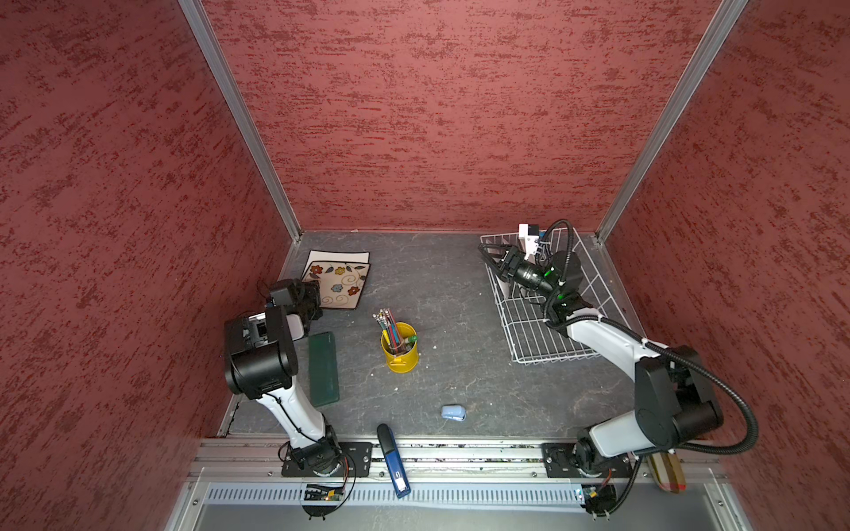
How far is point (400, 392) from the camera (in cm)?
85.7
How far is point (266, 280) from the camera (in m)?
1.07
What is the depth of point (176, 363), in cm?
69.5
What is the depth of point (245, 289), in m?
0.95
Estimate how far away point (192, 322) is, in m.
0.74
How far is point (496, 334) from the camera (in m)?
0.97
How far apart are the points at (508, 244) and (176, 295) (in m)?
0.73
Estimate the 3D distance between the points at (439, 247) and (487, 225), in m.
0.21
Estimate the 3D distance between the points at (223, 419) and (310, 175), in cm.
76.4
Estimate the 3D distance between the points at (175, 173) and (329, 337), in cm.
54.0
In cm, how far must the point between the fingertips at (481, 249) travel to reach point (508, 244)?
8.8
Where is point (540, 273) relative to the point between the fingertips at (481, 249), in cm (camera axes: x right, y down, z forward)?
12.5, 5.7, -6.1
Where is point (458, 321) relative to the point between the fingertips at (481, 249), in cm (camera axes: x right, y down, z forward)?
-4.0, 21.5, 21.8
